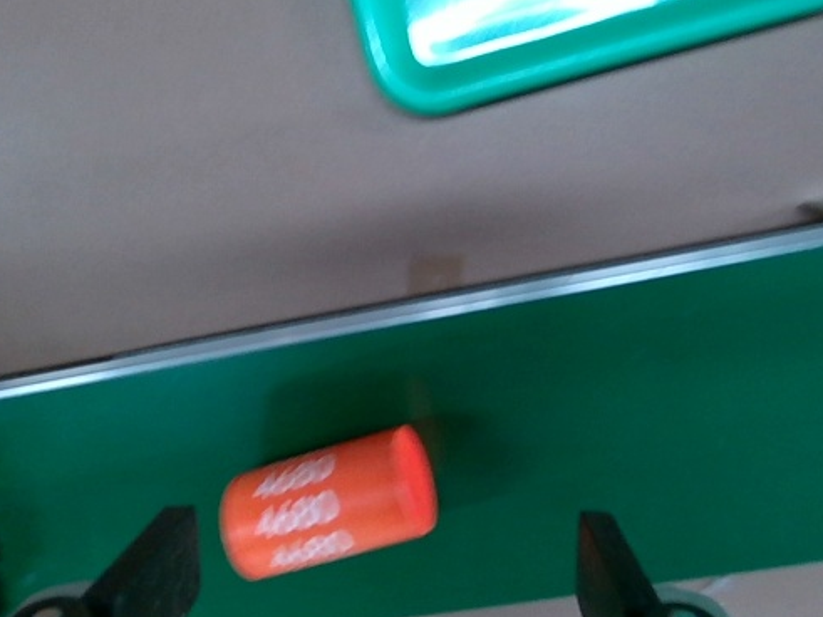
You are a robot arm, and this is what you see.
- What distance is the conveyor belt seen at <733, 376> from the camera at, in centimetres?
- Roughly 27.0 cm.
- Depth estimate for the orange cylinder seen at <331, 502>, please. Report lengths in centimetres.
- The camera is 25.3 cm from the orange cylinder seen at <331, 502>.
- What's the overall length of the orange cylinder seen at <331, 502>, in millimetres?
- Roughly 90 mm at its longest.
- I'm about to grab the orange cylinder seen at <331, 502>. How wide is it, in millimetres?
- 44 mm or so.
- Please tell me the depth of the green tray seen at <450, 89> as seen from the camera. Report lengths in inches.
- About 11.7 in.
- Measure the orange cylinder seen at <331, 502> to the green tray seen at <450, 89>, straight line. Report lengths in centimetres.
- About 18.6 cm, straight-line.
